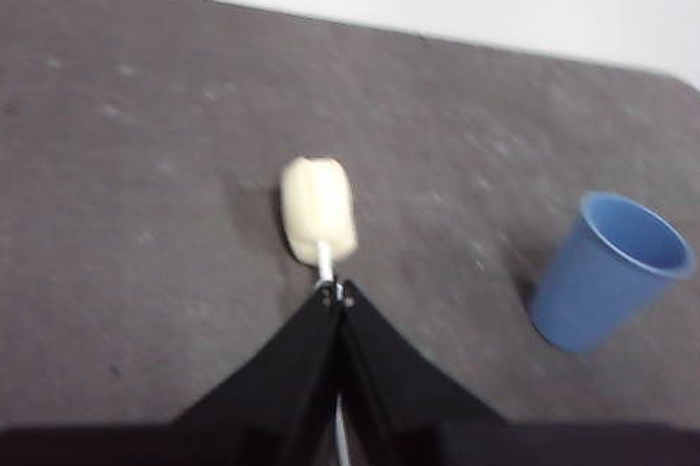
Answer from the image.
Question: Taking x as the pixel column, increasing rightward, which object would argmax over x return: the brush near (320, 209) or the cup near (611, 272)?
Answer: The cup

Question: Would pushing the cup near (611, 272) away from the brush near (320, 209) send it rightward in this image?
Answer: Yes

